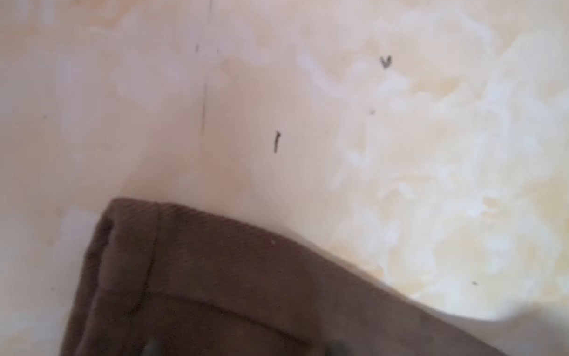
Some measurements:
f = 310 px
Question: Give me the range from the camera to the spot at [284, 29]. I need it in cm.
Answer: 10.4 cm.

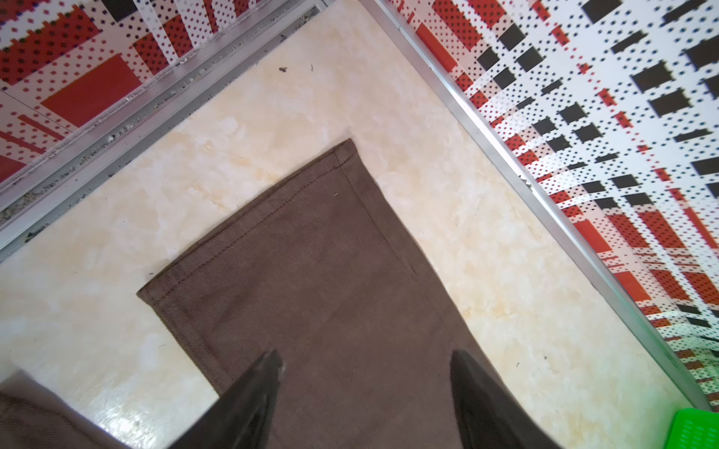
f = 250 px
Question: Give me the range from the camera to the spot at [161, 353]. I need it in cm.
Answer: 19.9 cm.

